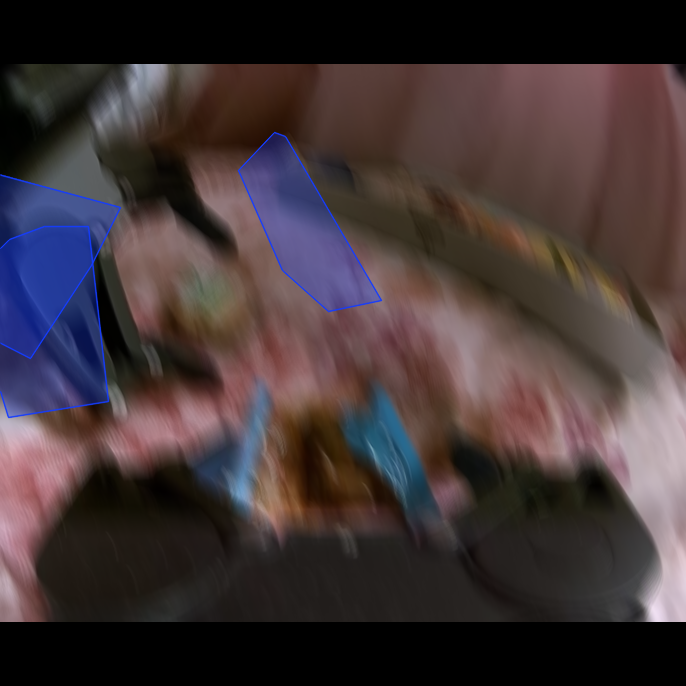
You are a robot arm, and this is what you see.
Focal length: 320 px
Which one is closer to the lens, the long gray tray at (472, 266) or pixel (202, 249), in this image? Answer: The long gray tray at (472, 266)
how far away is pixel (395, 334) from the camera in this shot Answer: 18 cm
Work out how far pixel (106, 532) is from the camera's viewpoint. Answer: 4 cm
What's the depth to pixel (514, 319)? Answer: 18 cm
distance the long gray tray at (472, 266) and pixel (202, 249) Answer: 20 cm
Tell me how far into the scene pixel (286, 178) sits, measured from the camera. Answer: 26 cm
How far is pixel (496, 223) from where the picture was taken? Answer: 36 cm
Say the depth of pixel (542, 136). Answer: 34 cm
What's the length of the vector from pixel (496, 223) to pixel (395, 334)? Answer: 30 cm
